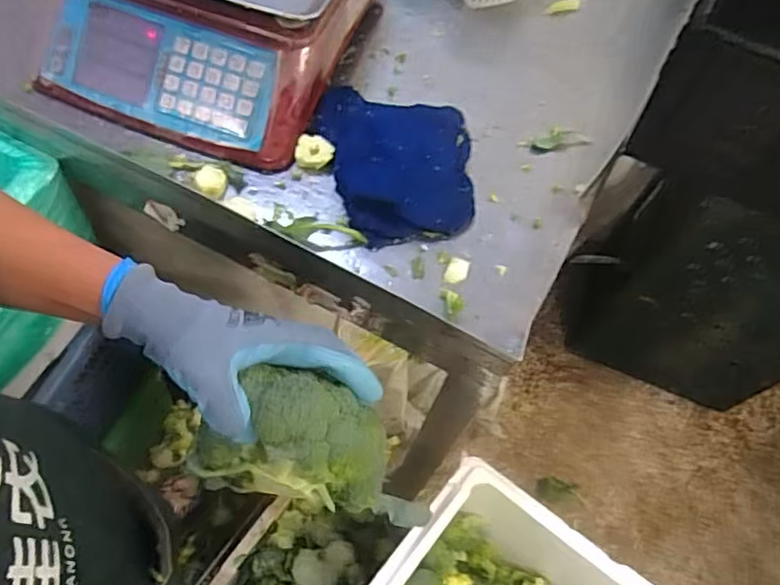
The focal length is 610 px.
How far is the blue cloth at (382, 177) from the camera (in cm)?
66.8
